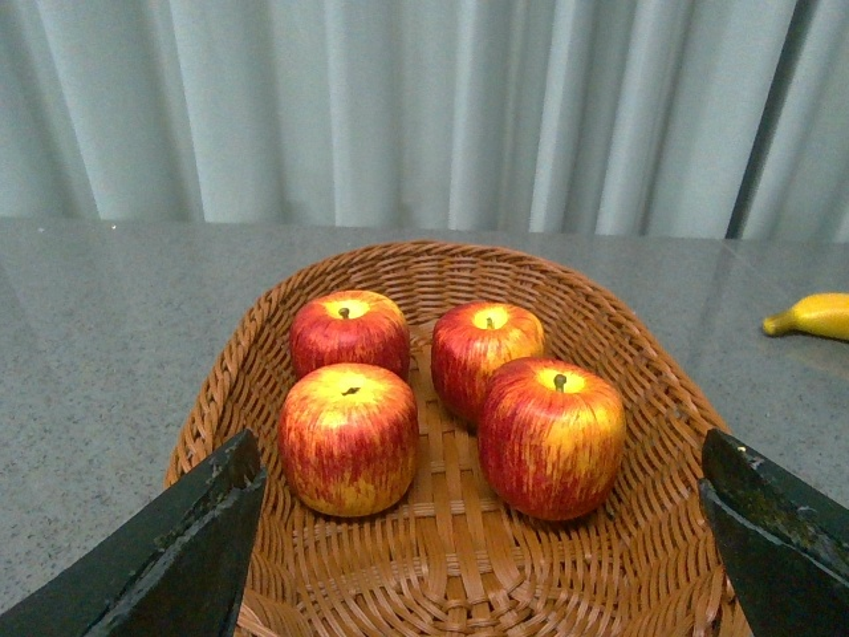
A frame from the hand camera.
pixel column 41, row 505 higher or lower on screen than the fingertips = lower
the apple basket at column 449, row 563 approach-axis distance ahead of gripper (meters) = 0.074
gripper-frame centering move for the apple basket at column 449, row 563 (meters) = 0.002 right, then 0.141 down
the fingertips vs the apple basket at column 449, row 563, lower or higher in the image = higher
